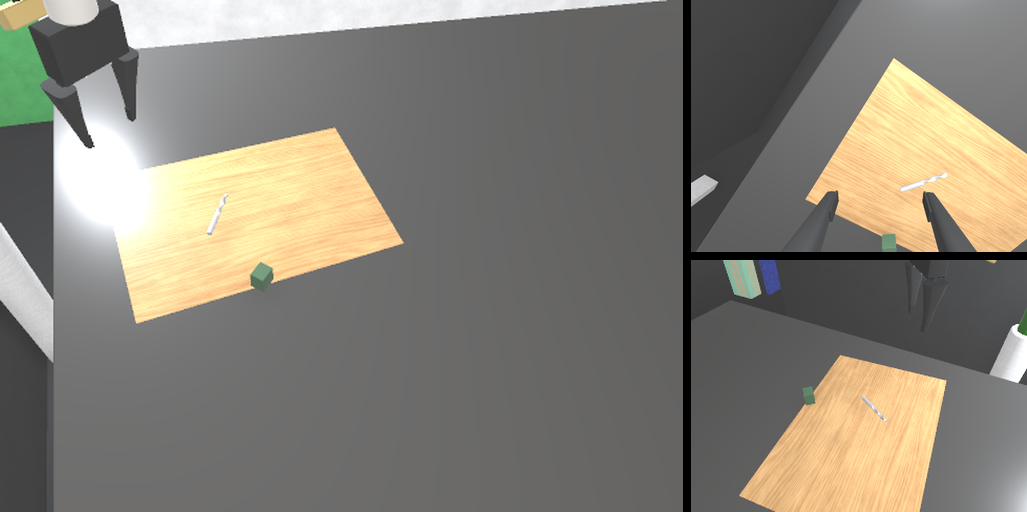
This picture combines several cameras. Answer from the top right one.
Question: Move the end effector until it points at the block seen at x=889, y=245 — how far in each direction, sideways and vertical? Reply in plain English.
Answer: Aligning the claw with the block seen at x=889, y=245 in the gripper's own frame takes 1 centimetre right and 22 centimetres down.

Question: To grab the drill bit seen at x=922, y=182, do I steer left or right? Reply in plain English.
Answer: To reach the drill bit seen at x=922, y=182, the hand has to go right.

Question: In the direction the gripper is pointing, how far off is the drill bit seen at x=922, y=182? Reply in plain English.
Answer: The along-axis distance from the fingertips to the drill bit seen at x=922, y=182 works out to 15 centimetres.

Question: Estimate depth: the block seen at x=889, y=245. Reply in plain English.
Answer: The estimated depth of the block seen at x=889, y=245 from the camera is 35 centimetres.

